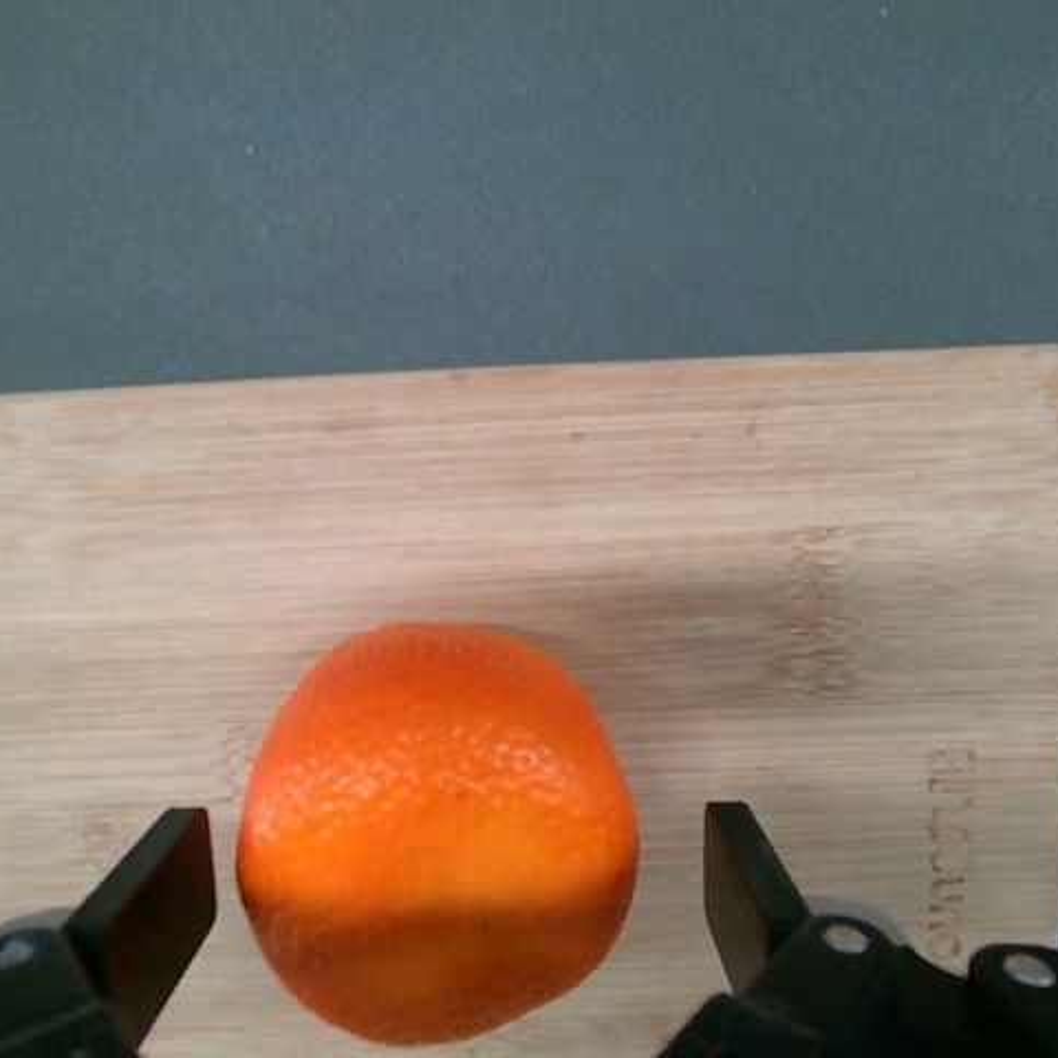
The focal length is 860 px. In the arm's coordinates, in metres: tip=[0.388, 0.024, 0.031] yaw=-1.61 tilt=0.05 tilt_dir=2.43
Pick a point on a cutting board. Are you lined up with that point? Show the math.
Cutting board: pixel (801, 567)
Where the gripper would land: (462, 861)
Error right in the picture ≈ 0.070 m
Error up in the picture ≈ 0.053 m
Picture right, in the arm's axes = (cos(yaw), sin(yaw)) = (cos(-1.61), sin(-1.61)) = (-0.039, -0.999)
Picture up, in the arm's axes = (-sin(yaw), cos(yaw)) = (0.999, -0.039)
Move = error right × picture right + error up × picture up = 0.070 × (-0.039, -0.999) + 0.053 × (0.999, -0.039) = (0.050, -0.072) m
Goal = tip + move = (0.388, 0.024) + (0.050, -0.072) = (0.438, -0.048) m
Distance to move = √(0.050² + (-0.072)²) = 0.088 m
Lined up (within 0.02 m)? 0.088 ≥ 0.02, so no
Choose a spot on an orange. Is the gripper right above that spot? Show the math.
Orange: pixel (437, 854)
Where the gripper would land: (462, 861)
Error right in the picture ≈ 0.000 m
Error up in the picture ≈ 0.021 m
Picture right, in the arm's axes = (cos(yaw), sin(yaw)) = (cos(-1.61), sin(-1.61)) = (-0.039, -0.999)
Picture up, in the arm's axes = (-sin(yaw), cos(yaw)) = (0.999, -0.039)
Move = error right × picture right + error up × picture up = 0.000 × (-0.039, -0.999) + 0.021 × (0.999, -0.039) = (0.021, -0.001) m
Goal = tip + move = (0.388, 0.024) + (0.021, -0.001) = (0.409, 0.023) m
Distance to move = √(0.021² + (-0.001)²) = 0.021 m
Lined up (within 0.02 m)? 0.021 ≥ 0.02, so no
